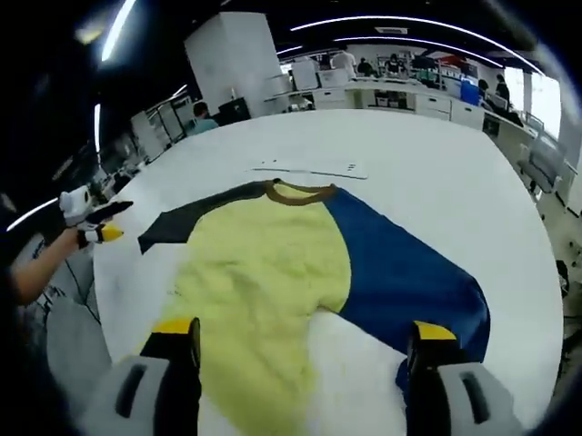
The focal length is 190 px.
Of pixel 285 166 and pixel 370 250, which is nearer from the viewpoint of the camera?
pixel 370 250

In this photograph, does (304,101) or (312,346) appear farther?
(304,101)

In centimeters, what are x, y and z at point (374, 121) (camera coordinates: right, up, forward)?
(27.2, 41.3, 58.2)

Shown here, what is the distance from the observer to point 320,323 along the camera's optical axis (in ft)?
0.603

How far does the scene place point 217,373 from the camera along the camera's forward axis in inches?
5.95

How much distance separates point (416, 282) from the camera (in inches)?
7.19

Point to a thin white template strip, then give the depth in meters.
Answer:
(309,169), 0.401 meters

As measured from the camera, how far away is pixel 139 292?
0.857 feet

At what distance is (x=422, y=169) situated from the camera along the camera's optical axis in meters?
0.330

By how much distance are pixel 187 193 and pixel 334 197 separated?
1.387ft

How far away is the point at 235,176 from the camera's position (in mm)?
462

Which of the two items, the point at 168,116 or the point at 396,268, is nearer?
the point at 396,268

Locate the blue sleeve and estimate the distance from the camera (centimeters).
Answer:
[400,272], 19.7 centimeters

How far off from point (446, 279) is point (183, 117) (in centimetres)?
661.3

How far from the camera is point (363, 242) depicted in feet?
0.774

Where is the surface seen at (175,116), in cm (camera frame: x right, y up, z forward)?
(-387.6, 361.4, 417.0)

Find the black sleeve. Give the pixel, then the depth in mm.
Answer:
(190, 218), 375 mm

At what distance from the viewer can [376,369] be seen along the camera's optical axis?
0.451ft

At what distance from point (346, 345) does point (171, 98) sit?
6.719m

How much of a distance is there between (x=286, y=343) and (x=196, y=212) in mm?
344
